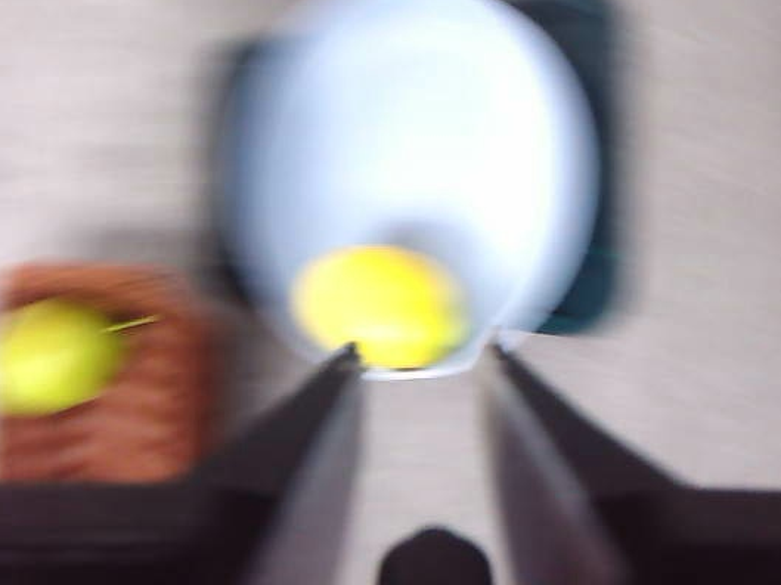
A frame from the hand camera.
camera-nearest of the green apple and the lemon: the lemon
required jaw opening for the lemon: 5.7 centimetres
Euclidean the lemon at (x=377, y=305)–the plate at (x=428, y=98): 11.6 centimetres
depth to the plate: 34.7 centimetres
